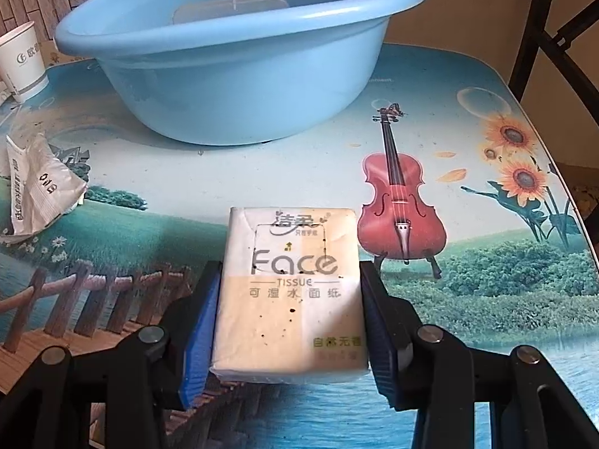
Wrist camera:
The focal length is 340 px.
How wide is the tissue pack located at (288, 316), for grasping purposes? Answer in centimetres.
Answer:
I'd estimate 4.3 cm.
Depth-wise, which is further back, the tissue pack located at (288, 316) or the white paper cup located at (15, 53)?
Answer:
The white paper cup is the more distant one.
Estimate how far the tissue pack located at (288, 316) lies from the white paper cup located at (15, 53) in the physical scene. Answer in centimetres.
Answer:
About 40.0 cm apart.
